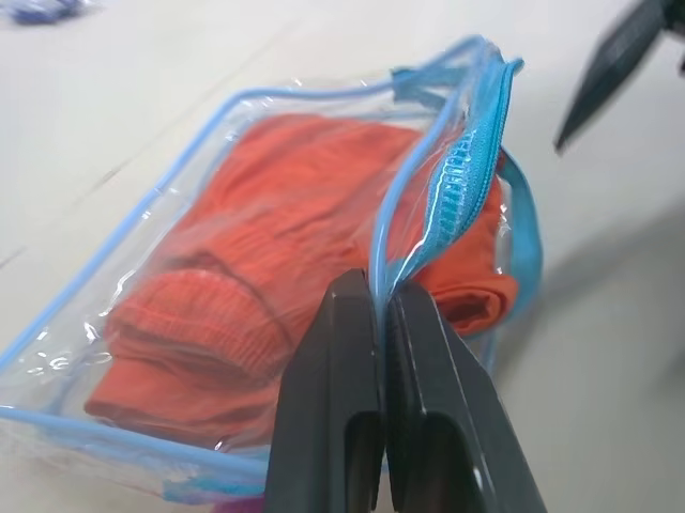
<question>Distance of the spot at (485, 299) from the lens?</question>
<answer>Around 144 mm</answer>
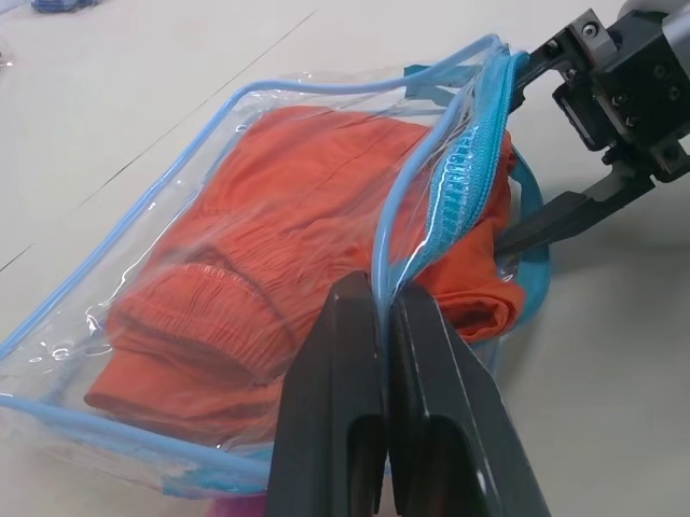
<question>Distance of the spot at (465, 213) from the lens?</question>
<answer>Around 99 mm</answer>
